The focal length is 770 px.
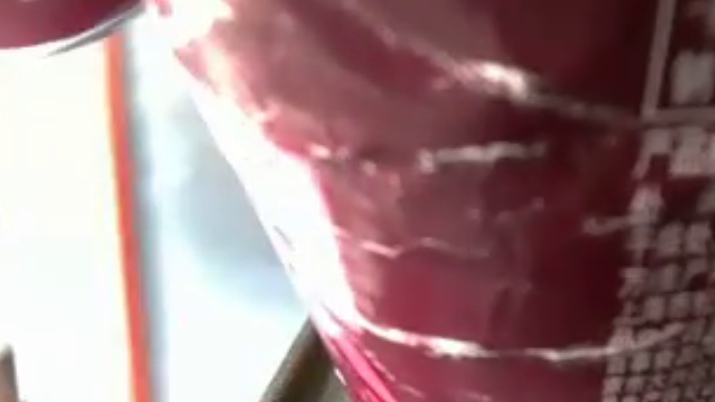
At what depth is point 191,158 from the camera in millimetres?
279

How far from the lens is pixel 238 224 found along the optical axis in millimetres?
258

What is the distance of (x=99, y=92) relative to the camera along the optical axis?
1.012 feet

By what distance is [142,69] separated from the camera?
313 millimetres

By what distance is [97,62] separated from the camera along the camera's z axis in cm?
32.0

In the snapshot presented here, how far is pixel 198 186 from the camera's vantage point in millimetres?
270

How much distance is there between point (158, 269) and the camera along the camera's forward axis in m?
0.252

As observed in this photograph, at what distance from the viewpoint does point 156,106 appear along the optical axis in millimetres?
299
